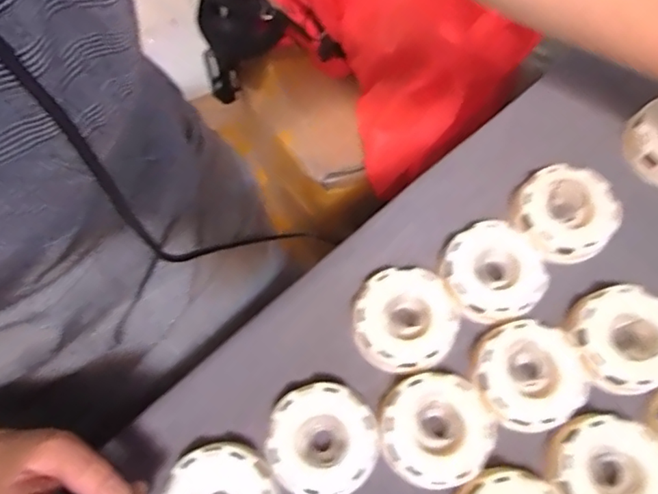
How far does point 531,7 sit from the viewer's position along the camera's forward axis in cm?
32.2

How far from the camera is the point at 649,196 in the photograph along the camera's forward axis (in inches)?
16.83

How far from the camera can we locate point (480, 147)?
16.47 inches

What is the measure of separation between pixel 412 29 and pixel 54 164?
56.2cm

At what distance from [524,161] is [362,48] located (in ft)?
1.464

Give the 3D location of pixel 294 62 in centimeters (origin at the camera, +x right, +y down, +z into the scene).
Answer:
(-5.3, -28.5, 84.8)

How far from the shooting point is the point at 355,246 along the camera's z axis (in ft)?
1.304

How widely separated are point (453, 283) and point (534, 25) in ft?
0.552

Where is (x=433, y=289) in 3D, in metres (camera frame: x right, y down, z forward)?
(0.068, 0.027, 0.356)

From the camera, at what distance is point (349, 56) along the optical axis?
816mm

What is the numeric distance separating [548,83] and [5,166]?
15.18 inches

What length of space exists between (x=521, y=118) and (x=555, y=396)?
21.5cm

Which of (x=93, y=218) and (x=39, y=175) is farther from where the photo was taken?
(x=93, y=218)

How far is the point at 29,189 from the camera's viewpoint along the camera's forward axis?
260mm

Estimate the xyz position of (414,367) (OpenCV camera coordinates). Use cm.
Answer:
(5.5, 7.6, 34.9)

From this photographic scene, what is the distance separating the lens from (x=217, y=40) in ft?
3.103

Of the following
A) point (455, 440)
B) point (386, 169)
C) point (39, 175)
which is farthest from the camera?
point (386, 169)

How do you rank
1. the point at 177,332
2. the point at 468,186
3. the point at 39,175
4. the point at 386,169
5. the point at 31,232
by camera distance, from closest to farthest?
the point at 39,175
the point at 31,232
the point at 468,186
the point at 177,332
the point at 386,169

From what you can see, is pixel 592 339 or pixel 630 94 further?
pixel 630 94

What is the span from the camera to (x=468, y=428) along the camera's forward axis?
0.327 meters

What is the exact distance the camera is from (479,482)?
32.1cm

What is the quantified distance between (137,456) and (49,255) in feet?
0.464
